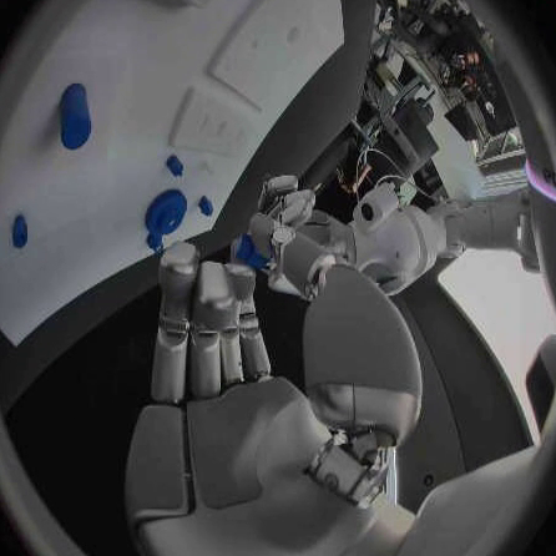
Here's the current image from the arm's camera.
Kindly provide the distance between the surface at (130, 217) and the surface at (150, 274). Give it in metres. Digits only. 0.167
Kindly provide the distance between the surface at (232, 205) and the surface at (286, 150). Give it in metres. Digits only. 0.165
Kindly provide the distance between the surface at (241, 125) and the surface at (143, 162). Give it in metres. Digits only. 0.124
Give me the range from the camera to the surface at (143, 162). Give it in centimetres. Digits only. 11.5
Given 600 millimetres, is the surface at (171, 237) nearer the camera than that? yes
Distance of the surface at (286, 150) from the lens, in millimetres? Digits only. 354
